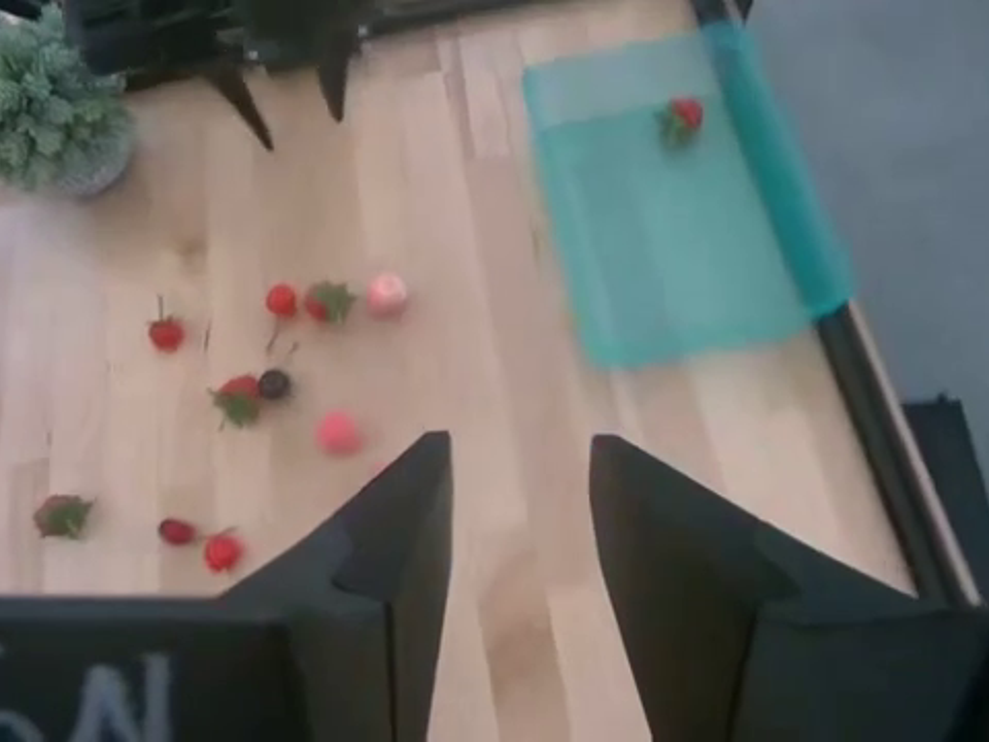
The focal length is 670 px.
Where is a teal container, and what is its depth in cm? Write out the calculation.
Pixel: (701, 258)
Opposite edges: (554, 229), (803, 164)
Span in the image = sqrt((803 - 554)**2 + (229 - 164)**2) = 257 px
True span ~ 19.3 cm
Distance = focal length * true span / span in the image = 670 * 19.3 / 257 = 50.3 cm
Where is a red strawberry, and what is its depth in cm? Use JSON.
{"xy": [281, 299], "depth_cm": 55.0}
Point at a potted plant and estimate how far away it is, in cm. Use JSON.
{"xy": [42, 116], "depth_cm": 52.4}
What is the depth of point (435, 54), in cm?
64.2
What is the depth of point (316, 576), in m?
0.062
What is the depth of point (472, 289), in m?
0.553
